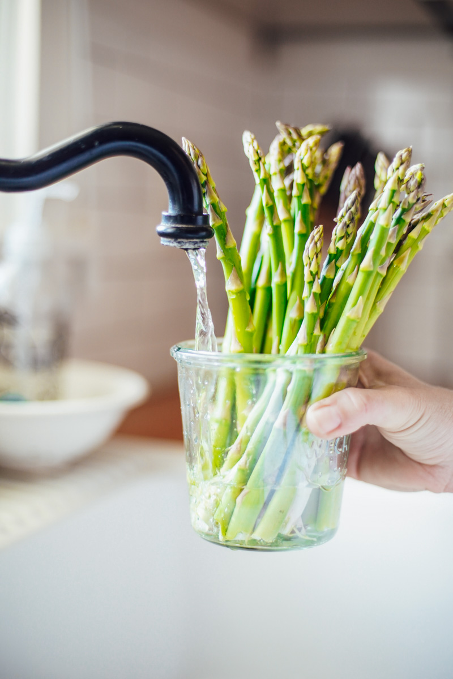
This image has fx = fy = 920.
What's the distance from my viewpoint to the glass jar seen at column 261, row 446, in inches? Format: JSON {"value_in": 20}
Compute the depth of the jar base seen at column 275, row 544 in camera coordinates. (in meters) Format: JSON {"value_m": 0.51}
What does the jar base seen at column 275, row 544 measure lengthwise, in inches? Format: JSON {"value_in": 3}
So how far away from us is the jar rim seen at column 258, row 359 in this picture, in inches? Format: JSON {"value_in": 19}
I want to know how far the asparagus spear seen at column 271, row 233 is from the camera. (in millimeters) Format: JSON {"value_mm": 533}
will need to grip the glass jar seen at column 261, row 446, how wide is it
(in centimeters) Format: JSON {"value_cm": 11}
